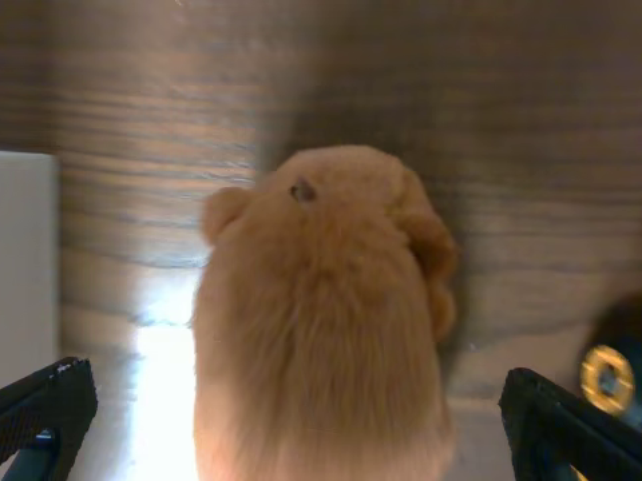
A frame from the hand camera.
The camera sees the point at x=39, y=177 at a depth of 17 centimeters.
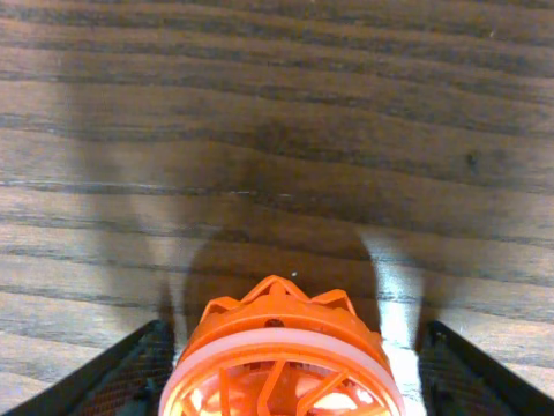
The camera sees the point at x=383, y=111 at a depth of 7 centimeters.
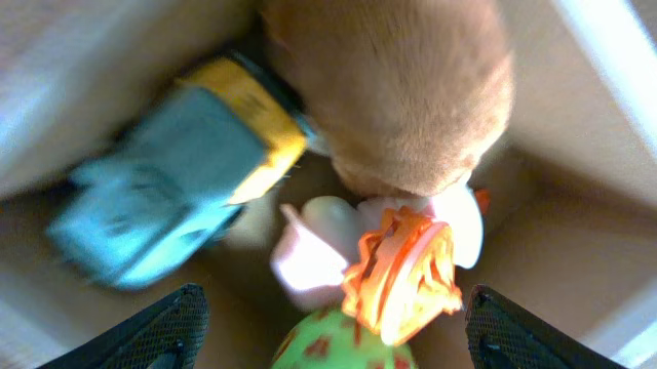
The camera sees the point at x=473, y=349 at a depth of 9 centimeters.
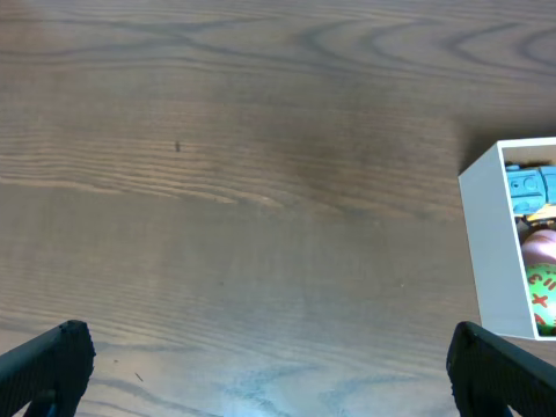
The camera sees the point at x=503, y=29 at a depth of 52 centimeters.
